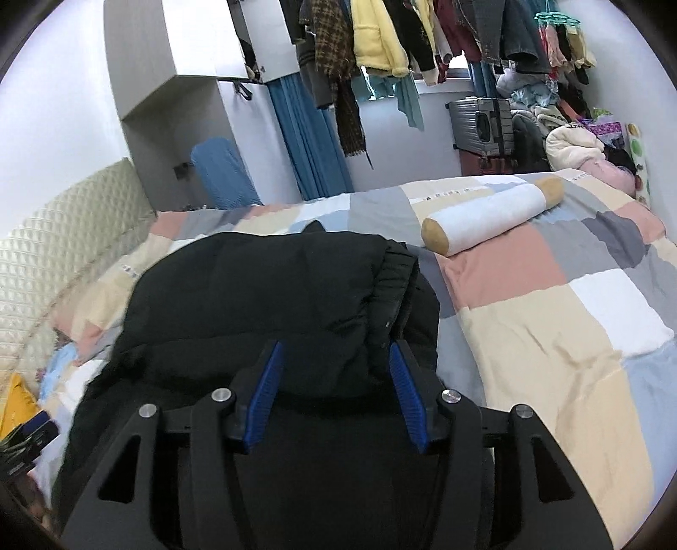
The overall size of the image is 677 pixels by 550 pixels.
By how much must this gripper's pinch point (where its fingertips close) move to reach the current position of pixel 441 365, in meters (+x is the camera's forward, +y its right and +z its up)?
(0.127, 0.114, -0.058)

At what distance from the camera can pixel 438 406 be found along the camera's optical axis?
0.233 ft

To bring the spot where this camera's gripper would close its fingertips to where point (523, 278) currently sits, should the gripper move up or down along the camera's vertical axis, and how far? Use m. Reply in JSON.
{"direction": "up", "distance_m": 0.037}

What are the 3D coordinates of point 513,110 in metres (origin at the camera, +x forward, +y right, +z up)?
(1.143, 1.180, 1.116)

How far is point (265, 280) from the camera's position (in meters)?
0.234

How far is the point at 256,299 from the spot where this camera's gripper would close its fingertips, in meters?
0.121

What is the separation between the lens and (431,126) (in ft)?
5.782

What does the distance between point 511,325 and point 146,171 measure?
63.35 inches

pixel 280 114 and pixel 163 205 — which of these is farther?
pixel 280 114

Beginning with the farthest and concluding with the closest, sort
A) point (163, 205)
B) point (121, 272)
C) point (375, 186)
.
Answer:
point (375, 186)
point (163, 205)
point (121, 272)

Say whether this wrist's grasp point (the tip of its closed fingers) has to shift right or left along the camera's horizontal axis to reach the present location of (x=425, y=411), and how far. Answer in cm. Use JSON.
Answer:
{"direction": "right", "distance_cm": 2.7}

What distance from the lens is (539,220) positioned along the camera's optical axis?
1.369 ft

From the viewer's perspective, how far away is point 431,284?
367mm

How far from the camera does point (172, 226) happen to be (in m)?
0.896

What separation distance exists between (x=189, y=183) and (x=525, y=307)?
1750mm

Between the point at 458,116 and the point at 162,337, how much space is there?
2097 millimetres

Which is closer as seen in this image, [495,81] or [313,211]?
[313,211]

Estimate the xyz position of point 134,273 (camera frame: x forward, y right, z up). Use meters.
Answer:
(0.687, -0.677, 0.018)

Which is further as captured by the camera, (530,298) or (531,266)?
(531,266)

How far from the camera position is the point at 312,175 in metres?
2.017

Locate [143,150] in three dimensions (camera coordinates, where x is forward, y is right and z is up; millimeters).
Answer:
(1019, -1061, 711)

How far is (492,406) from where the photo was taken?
7.74 inches

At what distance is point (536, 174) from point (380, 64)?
0.778 m

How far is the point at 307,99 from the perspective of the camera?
1660 mm

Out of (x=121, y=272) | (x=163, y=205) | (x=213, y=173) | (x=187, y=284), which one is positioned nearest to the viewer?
(x=187, y=284)

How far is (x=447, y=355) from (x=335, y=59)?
1.114 meters

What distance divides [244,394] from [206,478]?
1.40 inches
